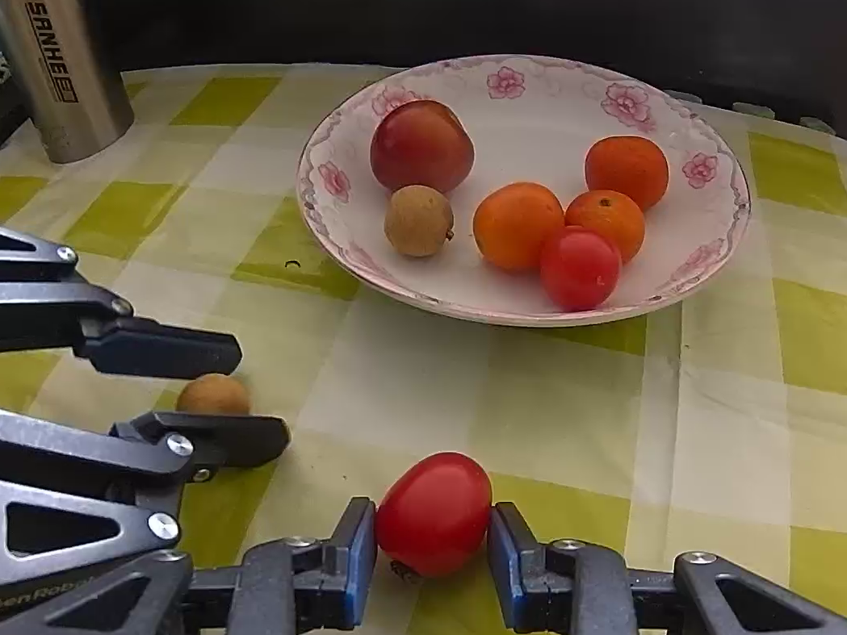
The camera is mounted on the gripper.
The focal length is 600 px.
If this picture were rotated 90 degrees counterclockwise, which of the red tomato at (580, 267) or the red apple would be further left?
The red apple
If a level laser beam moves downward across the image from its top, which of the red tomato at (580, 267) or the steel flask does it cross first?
The steel flask
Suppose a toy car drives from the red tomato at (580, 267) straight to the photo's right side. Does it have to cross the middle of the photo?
No
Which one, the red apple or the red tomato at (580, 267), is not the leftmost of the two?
The red tomato
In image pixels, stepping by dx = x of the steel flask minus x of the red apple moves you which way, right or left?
Left
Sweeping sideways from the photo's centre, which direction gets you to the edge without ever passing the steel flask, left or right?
Right
